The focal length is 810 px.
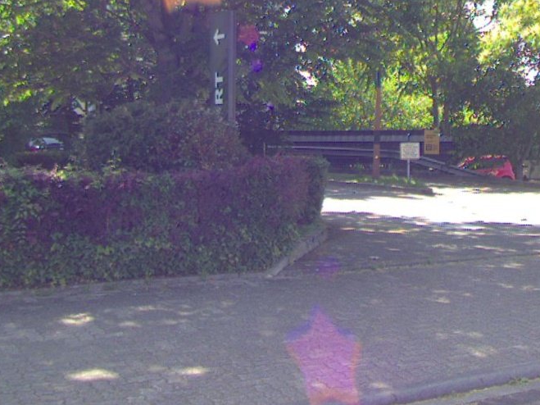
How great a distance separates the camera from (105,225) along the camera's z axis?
772 cm

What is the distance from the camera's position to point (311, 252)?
9.54m

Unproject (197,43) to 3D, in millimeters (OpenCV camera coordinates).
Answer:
(-1012, -2162, 11337)

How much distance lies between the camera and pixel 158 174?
25.9 feet

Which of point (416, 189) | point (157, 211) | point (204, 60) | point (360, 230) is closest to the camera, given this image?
point (157, 211)

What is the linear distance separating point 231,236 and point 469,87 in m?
19.4

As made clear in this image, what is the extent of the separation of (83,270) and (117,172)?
3.04 feet

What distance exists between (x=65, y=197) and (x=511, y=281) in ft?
15.1

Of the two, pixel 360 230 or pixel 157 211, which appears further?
pixel 360 230

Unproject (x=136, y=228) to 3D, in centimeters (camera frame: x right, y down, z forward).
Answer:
(-128, 23, 785)

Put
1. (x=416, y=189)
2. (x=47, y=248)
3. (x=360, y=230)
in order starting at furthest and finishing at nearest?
(x=416, y=189) > (x=360, y=230) > (x=47, y=248)

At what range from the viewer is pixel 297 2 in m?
9.99

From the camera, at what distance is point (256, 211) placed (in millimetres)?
8533

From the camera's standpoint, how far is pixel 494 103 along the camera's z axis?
25592mm

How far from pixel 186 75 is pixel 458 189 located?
11527 mm

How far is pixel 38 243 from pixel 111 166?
43.8 inches

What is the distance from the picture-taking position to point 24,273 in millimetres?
7323

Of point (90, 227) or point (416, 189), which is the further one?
point (416, 189)

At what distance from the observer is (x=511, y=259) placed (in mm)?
9873

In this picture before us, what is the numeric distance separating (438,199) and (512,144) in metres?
12.4

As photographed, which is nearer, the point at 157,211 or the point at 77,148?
the point at 157,211

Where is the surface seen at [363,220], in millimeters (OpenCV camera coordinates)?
(1587, 280, 13625)

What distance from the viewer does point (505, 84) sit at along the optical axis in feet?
86.8
